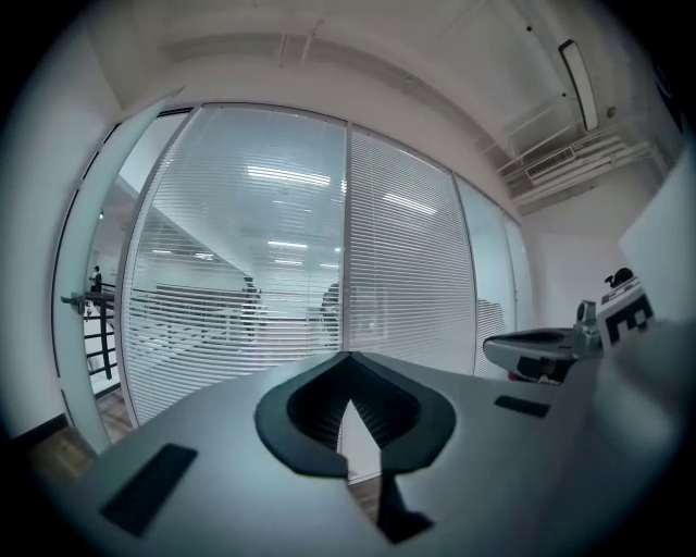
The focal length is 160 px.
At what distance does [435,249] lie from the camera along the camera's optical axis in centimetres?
94.3

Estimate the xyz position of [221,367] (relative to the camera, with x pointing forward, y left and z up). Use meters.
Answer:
(0.501, 0.505, -0.355)

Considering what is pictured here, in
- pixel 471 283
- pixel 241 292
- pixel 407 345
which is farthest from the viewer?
pixel 471 283

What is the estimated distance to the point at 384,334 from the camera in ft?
2.476

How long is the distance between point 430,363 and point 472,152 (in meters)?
2.380

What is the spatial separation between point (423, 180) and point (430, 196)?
13.4cm

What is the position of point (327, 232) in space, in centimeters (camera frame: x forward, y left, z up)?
(72.0, 9.8, 20.3)

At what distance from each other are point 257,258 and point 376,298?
553 millimetres

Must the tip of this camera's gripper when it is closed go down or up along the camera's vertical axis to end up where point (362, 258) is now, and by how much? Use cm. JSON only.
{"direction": "up", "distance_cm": 14.2}

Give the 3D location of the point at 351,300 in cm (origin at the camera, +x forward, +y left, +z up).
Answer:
(72.0, -1.0, -10.5)

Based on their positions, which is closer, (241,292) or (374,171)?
(241,292)

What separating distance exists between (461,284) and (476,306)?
0.241 m

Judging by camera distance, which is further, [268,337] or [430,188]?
[430,188]

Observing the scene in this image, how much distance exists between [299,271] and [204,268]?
15.33 inches

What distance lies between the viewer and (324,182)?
0.742m

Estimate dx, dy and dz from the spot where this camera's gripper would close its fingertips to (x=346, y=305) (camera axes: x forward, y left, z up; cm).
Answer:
(59.8, 2.2, -6.9)

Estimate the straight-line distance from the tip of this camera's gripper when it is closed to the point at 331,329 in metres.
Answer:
0.595

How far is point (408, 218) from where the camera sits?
89.7cm

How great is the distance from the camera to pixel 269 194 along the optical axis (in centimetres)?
64.4

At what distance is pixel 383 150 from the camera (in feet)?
3.002

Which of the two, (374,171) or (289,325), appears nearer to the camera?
(289,325)

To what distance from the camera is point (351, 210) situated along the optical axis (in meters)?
0.775

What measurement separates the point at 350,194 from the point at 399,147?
0.656 m

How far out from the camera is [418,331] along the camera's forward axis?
0.824 metres

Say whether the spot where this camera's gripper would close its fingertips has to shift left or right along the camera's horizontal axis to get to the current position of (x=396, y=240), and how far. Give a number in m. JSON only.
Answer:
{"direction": "right", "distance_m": 0.241}

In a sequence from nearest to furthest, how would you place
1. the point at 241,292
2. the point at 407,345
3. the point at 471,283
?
the point at 241,292
the point at 407,345
the point at 471,283

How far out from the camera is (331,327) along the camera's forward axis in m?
0.675
